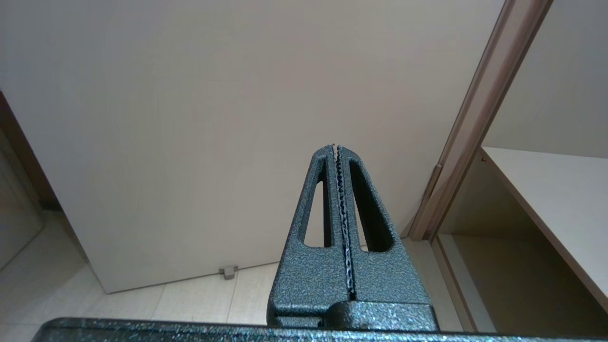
What is the direct line distance between the spot at pixel (347, 33) and the spot at pixel (29, 152)? Give it in millimetres. Format: JSON
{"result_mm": 990}
Give the pixel coordinates of the door. Format: JSON
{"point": [190, 118]}
